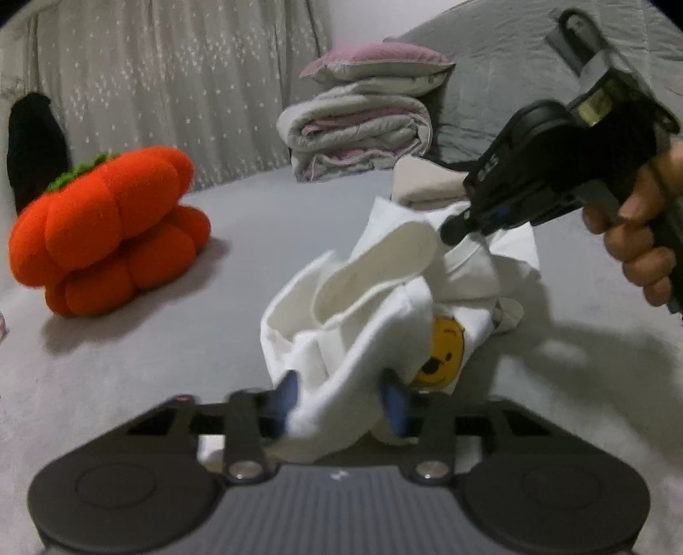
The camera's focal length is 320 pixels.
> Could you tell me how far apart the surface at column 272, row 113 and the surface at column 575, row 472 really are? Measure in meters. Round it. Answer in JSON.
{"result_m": 2.48}
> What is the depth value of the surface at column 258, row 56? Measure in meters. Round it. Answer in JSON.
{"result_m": 1.76}
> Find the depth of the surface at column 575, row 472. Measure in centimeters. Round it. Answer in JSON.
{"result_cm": 5}
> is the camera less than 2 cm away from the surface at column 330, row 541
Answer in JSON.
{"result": false}
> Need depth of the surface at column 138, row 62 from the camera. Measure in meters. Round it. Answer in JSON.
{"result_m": 1.45}
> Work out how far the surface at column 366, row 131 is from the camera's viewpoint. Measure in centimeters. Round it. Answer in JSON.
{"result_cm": 93}
